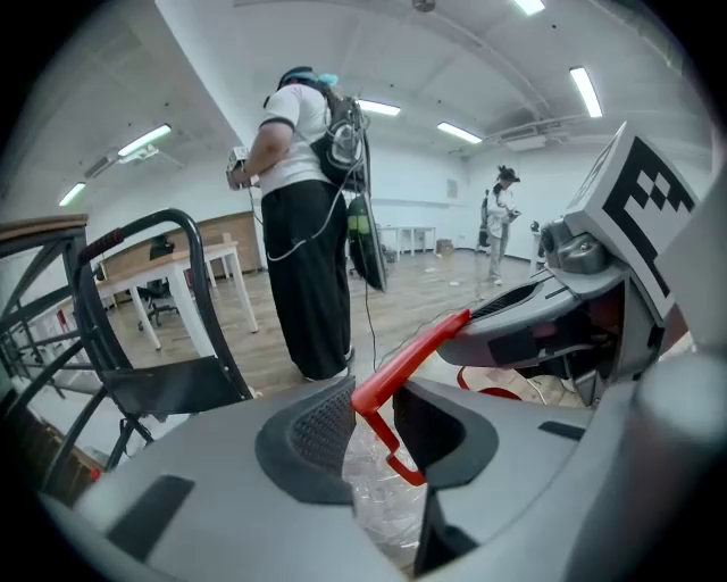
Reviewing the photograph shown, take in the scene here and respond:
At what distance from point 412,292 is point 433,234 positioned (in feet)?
11.170

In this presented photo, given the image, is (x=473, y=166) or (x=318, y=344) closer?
(x=318, y=344)

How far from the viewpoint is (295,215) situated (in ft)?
1.679

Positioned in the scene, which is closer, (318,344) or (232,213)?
(318,344)

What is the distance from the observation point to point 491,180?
370.5 centimetres

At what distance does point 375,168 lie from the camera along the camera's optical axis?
3647mm

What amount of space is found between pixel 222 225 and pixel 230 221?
0.211 meters

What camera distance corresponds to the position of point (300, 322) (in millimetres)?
655

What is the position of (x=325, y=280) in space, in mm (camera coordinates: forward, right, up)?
(638, -163, 43)

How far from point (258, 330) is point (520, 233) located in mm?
5570

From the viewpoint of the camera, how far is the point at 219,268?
3.264 m

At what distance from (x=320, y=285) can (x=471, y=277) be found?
2.518 meters

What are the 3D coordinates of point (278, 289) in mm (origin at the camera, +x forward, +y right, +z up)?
(622, -348, 9)

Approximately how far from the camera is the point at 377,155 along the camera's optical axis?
11.584ft

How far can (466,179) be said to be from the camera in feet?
14.672

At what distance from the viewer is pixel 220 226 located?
9.733 feet

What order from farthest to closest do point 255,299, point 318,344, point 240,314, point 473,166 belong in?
point 473,166 > point 255,299 > point 240,314 > point 318,344

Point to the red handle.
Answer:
(409, 352)
